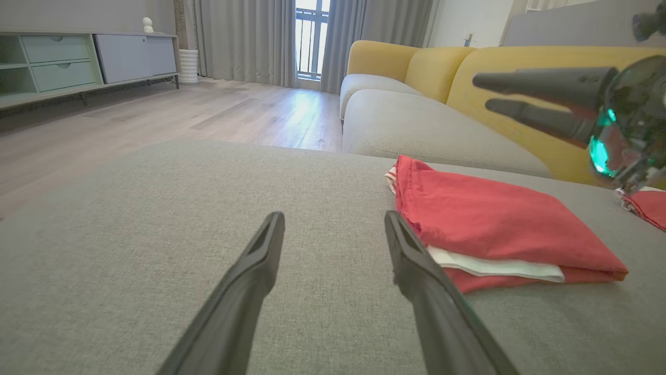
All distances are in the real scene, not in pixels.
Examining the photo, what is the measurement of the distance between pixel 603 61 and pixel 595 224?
62.7 centimetres

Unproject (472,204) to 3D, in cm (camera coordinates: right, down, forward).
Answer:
(14.5, 0.7, 26.0)

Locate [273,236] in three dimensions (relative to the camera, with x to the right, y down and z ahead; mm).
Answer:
(-21, 14, 91)

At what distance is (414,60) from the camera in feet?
7.772

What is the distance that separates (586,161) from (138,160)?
998 millimetres

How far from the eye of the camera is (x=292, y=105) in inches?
99.19

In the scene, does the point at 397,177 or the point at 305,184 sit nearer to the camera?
the point at 397,177

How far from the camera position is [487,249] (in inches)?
8.64

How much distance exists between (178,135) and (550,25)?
2.068m

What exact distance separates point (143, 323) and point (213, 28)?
4112 mm

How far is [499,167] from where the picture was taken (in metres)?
0.654

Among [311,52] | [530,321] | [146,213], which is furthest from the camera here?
[311,52]

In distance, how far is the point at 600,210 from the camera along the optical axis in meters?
0.371

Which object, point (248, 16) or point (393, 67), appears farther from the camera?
point (248, 16)

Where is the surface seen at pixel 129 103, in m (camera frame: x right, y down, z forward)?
(-1.590, -0.745, 1.934)

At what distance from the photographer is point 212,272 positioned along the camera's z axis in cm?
20.1

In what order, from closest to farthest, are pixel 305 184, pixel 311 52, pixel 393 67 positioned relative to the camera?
pixel 305 184
pixel 393 67
pixel 311 52

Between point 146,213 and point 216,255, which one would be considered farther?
point 146,213

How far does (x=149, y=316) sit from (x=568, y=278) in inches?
13.60

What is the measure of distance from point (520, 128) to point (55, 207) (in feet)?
3.809

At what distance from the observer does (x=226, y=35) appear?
129.78 inches

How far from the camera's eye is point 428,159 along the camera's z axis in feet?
2.128

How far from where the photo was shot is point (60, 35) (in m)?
1.363
